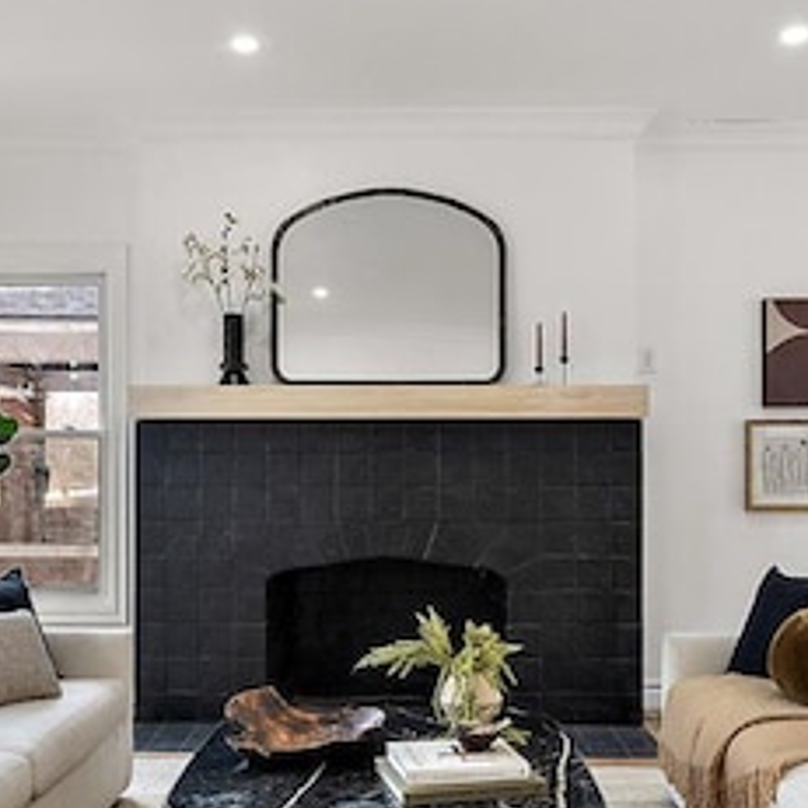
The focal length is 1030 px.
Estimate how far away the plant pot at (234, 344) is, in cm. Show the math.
Endpoints: (234, 311), (234, 386)
True size: about 33.6 cm
Size in pixels = 386 - 311 = 75 px
Depth = focal length * true size / size in pixels = 1030 * 33.6 / 75 = 461.4 cm
